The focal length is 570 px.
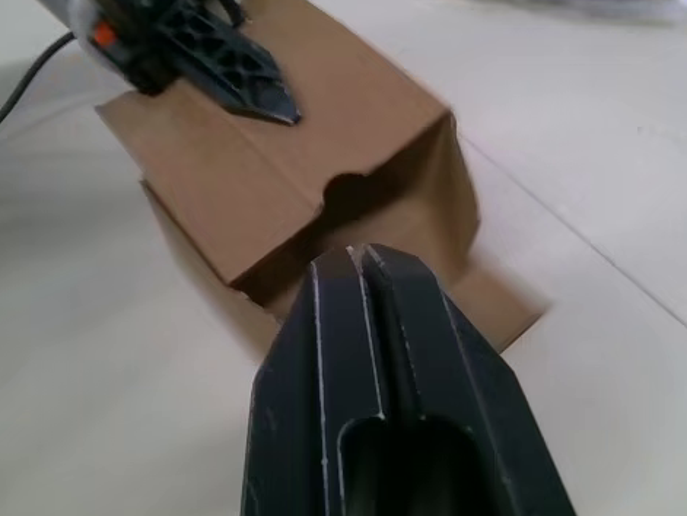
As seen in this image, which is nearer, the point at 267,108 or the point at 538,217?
the point at 267,108

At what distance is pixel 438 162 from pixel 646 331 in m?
0.148

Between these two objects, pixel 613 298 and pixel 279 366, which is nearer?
pixel 279 366

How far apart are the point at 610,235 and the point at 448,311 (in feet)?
0.971

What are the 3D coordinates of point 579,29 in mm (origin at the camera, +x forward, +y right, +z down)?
(528, 218, -211)

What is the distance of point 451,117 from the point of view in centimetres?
19.8

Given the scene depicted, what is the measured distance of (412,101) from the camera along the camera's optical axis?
199mm

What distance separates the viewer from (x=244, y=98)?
0.204 meters

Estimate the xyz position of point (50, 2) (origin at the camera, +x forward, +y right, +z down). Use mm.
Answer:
(249, -134, -117)

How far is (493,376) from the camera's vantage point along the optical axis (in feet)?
0.219

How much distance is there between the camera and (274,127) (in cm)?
20.4

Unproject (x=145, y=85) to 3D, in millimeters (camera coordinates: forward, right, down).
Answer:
(224, -80, -70)

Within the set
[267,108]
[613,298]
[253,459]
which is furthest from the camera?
[613,298]

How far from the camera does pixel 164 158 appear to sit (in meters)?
0.211

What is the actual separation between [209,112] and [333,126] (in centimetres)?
5.0

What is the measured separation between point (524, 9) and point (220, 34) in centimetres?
42.1

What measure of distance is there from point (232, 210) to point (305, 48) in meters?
0.073

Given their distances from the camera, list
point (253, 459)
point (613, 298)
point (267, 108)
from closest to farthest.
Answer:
point (253, 459)
point (267, 108)
point (613, 298)

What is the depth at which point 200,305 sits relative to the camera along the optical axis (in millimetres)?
266

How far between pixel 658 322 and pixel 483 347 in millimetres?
261

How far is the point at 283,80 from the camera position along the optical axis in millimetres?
208

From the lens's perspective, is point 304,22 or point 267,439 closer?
point 267,439

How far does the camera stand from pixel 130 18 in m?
0.206
